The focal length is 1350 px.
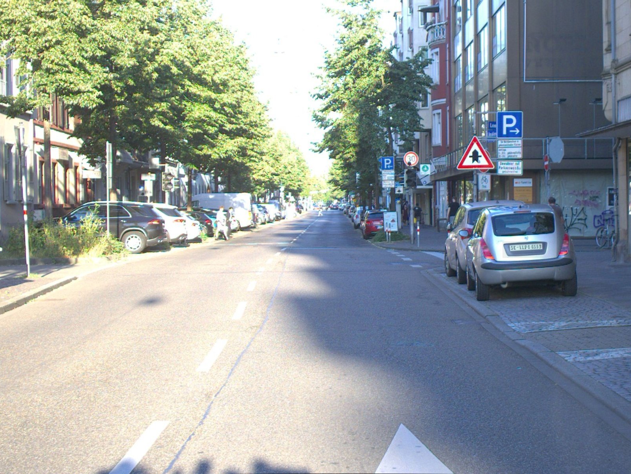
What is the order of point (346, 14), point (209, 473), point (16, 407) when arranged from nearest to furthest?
1. point (209, 473)
2. point (16, 407)
3. point (346, 14)

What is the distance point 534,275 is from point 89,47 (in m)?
20.9

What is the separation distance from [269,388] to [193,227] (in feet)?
136

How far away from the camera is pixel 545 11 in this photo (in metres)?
51.5

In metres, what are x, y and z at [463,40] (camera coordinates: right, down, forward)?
(8.41, -11.06, 76.69)

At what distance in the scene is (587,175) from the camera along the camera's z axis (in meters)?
51.8

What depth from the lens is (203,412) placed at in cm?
1031

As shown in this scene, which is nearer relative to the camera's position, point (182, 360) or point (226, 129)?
point (182, 360)

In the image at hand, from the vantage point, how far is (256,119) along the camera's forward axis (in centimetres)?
7603

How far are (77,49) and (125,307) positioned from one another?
1987 centimetres

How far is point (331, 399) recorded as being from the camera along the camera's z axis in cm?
1104

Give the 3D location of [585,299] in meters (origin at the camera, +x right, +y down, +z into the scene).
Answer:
(4.38, 1.00, 21.83)

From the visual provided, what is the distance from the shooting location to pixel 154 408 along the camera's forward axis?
1049cm

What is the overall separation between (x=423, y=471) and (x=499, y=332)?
9.53 metres

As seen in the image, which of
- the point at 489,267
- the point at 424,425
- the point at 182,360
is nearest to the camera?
the point at 424,425

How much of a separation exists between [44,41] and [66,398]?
28.9m

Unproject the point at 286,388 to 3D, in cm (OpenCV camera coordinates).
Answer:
(-25, 130, 1169)

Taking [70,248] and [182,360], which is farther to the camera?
[70,248]

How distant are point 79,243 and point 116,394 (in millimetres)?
27569

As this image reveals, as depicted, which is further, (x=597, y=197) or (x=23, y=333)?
(x=597, y=197)

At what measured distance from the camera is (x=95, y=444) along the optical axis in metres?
8.89

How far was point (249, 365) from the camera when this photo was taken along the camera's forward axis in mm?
13344

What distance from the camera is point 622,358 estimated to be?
1363 cm
